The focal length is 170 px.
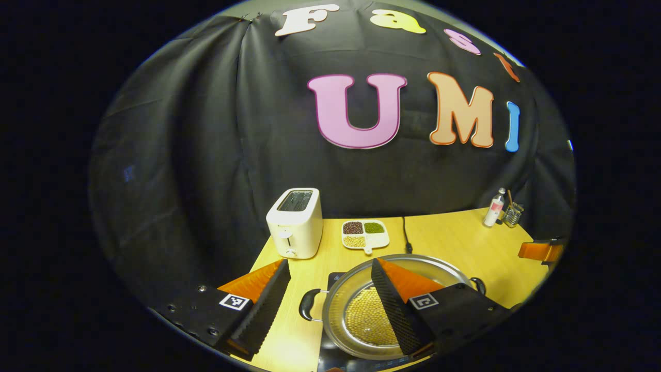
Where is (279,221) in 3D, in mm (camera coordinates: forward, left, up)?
(366, 119, -85)

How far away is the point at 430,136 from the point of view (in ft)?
1.466

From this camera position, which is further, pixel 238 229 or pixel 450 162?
pixel 238 229

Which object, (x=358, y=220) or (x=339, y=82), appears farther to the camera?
(x=358, y=220)

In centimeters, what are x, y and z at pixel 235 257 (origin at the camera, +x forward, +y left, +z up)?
(53.8, 38.8, -30.9)

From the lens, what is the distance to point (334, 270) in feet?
1.261

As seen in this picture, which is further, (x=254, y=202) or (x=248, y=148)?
(x=254, y=202)

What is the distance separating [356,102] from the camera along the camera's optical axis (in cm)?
44.7

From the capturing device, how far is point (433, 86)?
1.186 ft

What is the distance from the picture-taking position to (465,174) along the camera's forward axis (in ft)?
1.610

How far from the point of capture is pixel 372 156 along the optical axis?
0.522 m

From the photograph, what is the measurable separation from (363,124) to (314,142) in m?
0.174

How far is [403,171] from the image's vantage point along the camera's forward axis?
1.733ft

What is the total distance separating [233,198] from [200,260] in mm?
298

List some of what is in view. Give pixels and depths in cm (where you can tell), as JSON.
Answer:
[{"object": "power cord", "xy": [406, 235]}, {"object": "white toaster", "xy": [294, 222], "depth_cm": 36.4}, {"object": "steel pot", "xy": [341, 305]}, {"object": "dark induction cooktop", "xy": [335, 356]}]

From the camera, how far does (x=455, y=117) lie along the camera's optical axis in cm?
38.6

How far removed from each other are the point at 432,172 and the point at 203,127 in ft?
2.676

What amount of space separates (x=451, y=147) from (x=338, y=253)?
21.94 inches
